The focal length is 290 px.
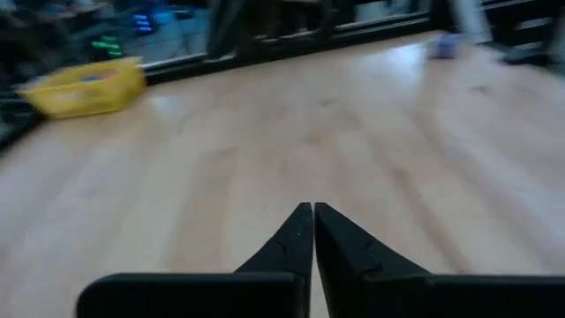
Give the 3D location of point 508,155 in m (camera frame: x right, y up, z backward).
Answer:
(0.185, 0.005, -0.234)

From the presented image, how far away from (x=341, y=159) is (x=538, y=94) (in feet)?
0.757

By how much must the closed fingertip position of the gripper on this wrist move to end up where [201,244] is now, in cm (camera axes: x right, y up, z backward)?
(-7.2, -4.2, -10.5)

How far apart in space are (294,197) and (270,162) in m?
0.059

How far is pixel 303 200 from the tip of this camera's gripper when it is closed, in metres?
0.124

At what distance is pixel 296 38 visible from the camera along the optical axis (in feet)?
1.778

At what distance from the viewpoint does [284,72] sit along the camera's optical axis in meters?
0.483

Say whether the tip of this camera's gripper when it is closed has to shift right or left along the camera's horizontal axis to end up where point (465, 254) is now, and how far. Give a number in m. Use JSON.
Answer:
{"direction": "right", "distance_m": 0.100}

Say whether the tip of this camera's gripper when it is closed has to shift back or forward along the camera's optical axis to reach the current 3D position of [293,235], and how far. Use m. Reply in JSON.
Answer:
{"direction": "back", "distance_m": 0.033}

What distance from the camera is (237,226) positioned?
0.222 metres

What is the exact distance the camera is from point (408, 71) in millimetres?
405

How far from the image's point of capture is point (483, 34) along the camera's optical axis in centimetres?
44.7

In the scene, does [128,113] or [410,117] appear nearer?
[410,117]

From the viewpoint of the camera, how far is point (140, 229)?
23.8cm

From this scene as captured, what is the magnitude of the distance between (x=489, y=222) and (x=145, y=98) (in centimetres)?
51.2

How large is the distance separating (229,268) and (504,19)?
66.9 centimetres

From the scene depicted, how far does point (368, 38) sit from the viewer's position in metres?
0.536

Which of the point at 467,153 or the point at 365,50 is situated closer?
the point at 467,153

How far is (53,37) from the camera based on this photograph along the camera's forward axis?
3.181 m

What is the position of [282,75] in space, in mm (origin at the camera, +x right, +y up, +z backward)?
(-3, 143, -472)

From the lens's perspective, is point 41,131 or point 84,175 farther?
point 41,131

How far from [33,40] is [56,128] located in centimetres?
376.2

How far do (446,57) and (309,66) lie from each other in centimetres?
20.8

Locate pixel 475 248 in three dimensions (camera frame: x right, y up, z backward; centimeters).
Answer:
(11.8, -5.3, -17.5)

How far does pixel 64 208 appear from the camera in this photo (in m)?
0.280

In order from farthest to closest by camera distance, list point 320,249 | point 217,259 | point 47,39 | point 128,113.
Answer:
point 47,39 → point 128,113 → point 217,259 → point 320,249

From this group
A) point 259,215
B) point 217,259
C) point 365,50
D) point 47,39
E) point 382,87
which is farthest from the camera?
point 47,39
